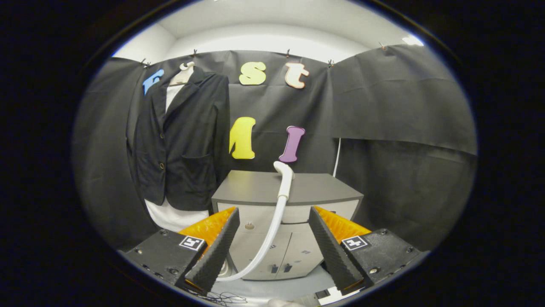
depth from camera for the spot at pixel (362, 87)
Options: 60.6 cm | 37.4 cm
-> 60.6 cm
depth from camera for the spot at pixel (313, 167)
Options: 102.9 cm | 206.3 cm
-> 102.9 cm
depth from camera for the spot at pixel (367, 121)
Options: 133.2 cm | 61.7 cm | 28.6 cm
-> 61.7 cm
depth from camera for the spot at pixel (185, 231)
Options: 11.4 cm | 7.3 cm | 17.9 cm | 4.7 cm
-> 7.3 cm
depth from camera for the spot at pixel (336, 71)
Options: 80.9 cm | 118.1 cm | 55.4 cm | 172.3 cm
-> 80.9 cm
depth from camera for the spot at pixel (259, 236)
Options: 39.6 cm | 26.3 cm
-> 39.6 cm
